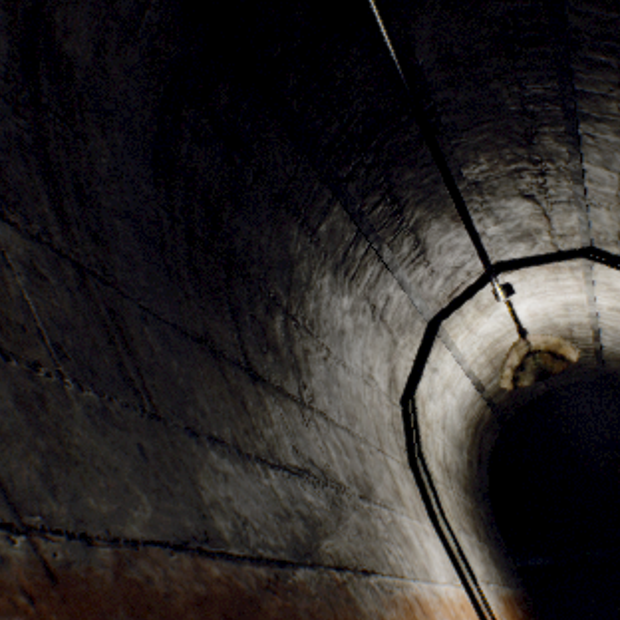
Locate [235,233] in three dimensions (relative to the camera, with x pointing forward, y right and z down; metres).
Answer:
(1.91, -0.20, -0.23)

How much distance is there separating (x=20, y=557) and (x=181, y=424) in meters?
0.55

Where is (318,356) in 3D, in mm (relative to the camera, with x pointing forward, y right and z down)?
(2394, 49, 169)

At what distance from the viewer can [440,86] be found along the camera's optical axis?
2.02m

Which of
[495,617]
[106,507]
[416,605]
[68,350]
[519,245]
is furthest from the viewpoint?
[495,617]

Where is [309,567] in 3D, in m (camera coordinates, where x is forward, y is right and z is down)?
(1.74, 0.01, 0.68)

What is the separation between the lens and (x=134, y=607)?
43.8 inches

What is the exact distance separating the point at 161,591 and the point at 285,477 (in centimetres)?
69

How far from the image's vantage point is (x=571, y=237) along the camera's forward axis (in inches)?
112

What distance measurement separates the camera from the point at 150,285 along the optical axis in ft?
5.15

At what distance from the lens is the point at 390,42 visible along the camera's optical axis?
1.77 metres

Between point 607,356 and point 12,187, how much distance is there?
13.2ft

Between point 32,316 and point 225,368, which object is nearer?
point 32,316

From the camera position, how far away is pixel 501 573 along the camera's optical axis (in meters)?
4.40

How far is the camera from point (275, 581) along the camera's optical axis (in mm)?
1553

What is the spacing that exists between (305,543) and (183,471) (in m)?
0.54

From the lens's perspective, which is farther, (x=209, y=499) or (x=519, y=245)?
(x=519, y=245)

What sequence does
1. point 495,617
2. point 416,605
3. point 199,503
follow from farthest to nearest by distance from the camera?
point 495,617 > point 416,605 > point 199,503

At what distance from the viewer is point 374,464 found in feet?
8.83

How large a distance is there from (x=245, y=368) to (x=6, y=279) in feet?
2.69

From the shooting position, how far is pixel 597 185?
2448 mm

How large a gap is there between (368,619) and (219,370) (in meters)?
0.90
